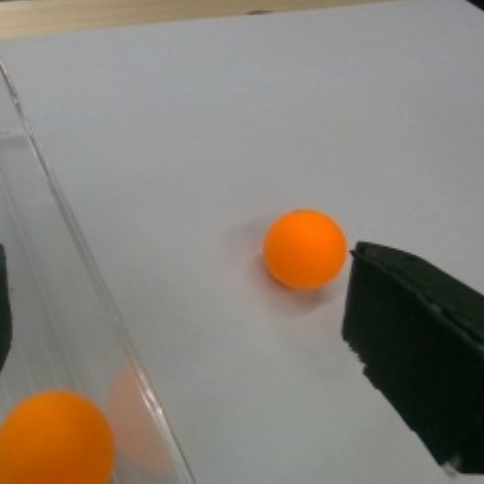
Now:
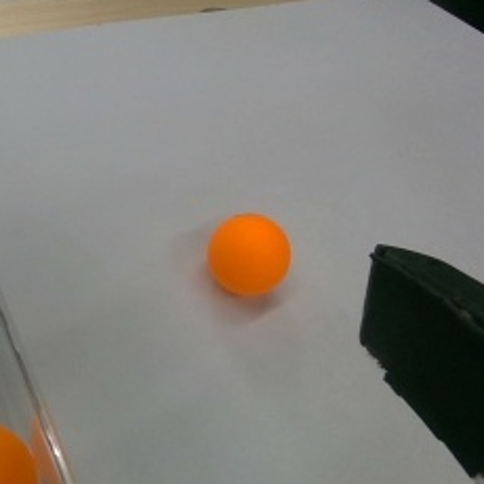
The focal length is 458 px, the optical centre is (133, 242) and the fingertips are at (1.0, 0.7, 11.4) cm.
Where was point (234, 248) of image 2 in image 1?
[290, 243]
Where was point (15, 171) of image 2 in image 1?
[76, 161]
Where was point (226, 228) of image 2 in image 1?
[283, 223]
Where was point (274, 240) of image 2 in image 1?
[330, 237]
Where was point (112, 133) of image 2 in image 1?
[168, 128]
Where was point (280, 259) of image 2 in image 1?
[336, 256]
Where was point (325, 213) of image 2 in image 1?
[372, 214]
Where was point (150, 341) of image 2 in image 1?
[207, 328]
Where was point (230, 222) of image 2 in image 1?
[288, 217]
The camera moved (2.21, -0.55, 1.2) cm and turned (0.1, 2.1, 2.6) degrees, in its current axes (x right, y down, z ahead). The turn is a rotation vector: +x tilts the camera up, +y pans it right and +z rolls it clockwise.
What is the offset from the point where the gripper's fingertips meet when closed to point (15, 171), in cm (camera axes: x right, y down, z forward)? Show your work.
Match in image 1: (76, 161)
Lens distortion: small
Without the rotation = (76, 161) rotated by (-0.1, -2.1, -2.6) degrees = (55, 164)
Disparity in x = 55 − 15 = 40 px
Pixels from centre = 55 − 133 = -78 px
Depth = (focal length × move right − pixels from centre × move ahead) / disparity = (458 × 2.21 − (-78) × 1.2) / 40 = (1012.18 − (-93.6)) / 40 = 1105.78 / 40 = 27.6 cm
Right of the camera = (x − centre x) × depth / focal length = (15 − 133) × 27.6 / 458 = -7.1 cm
Down from the camera = (y − centre y) × depth / focal length = (171 − 242) × 27.6 / 458 = -4.3 cm
Offset = (right, down, depth) − fingertips = (-7.1, -4.3, 27.6) − (1.0, 0.7, 11.4) = (-8.1, -5.0, 16.2) cm
Would closing now pinch that exact spot? no
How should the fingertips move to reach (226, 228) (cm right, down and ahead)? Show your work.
Match in image 1: (283, 223)
Lens distortion: small
Without the rotation = (283, 223) rotated by (-0.1, -2.1, -2.6) degrees = (264, 218)
Disparity in x = 264 − 226 = 38 px
Pixels from centre = 264 − 133 = 131 px
Depth = (focal length × move right − pixels from centre × move ahead) / disparity = (458 × 2.21 − 131 × 1.2) / 38 = (1012.18 − 157.2) / 38 = 854.98 / 38 = 22.5 cm
Right of the camera = (x − centre x) × depth / focal length = (226 − 133) × 22.5 / 458 = 4.6 cm
Down from the camera = (y − centre y) × depth / focal length = (228 − 242) × 22.5 / 458 = -0.7 cm
Offset = (right, down, depth) − fingertips = (4.6, -0.7, 22.5) − (1.0, 0.7, 11.4) = (3.6, -1.4, 11.1) cm
Would closing now pinch that exact spot? no
